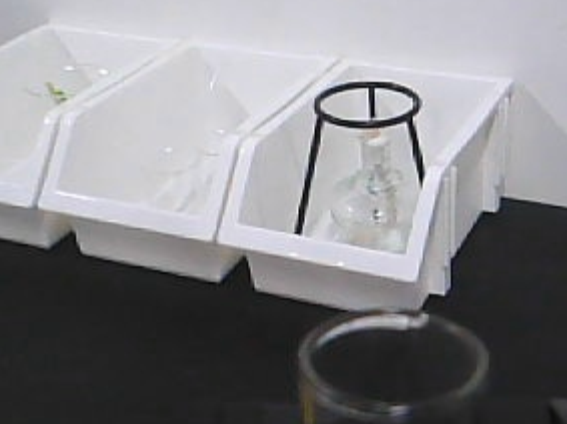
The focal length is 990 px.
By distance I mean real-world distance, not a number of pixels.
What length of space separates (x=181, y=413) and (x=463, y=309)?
0.712 ft

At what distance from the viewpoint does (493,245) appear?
31.26 inches

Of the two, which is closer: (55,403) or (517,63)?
(55,403)

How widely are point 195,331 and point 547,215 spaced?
12.53 inches

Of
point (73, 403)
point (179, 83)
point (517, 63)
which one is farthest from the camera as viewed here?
point (179, 83)

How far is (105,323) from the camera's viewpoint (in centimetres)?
74.1

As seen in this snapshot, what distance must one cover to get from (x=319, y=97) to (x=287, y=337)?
185mm

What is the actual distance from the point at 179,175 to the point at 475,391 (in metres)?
0.832

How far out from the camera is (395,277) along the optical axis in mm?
660

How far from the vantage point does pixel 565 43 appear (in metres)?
0.775

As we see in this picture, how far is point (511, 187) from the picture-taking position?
856 millimetres

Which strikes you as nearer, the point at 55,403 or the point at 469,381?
the point at 469,381

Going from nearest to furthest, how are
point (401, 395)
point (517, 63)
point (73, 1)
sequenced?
point (401, 395) → point (517, 63) → point (73, 1)

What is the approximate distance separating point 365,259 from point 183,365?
145mm

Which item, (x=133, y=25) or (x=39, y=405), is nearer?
(x=39, y=405)

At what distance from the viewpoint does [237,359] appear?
2.258 ft

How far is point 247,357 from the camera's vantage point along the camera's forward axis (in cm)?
68.9

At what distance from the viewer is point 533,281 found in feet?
2.438

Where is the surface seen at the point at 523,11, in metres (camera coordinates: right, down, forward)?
(0.192, -0.162, 0.779)

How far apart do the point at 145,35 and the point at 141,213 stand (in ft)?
0.896

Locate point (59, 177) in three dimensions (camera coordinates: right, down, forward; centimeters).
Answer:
(-17.2, -2.7, 79.0)

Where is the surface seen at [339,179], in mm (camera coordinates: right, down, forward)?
(44, -26, 771)

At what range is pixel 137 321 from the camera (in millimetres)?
740
